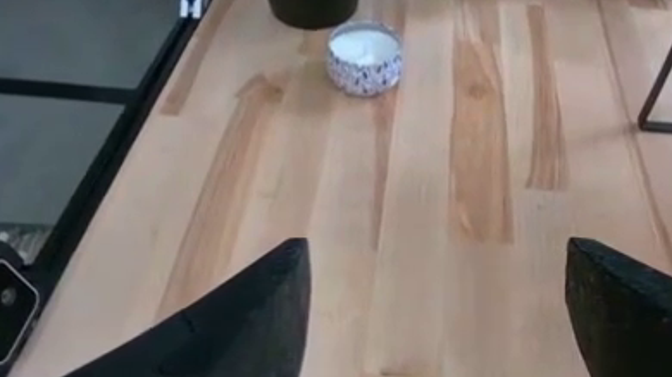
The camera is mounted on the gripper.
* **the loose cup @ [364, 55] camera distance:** 0.431 m.
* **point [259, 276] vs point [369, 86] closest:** Point [259, 276].
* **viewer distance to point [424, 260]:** 0.350 m.
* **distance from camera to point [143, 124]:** 0.440 m.
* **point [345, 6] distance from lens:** 0.499 m.
